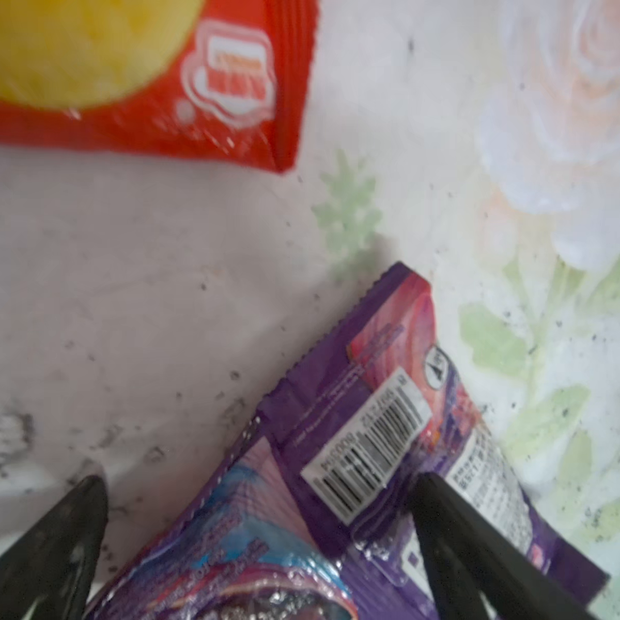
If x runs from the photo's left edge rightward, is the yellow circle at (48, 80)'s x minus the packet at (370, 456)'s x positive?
no
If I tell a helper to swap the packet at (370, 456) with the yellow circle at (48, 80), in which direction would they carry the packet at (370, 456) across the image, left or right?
left
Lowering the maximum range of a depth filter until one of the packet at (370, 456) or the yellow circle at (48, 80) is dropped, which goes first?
the packet
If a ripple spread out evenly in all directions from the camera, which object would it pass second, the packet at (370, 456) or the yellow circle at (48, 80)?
the packet
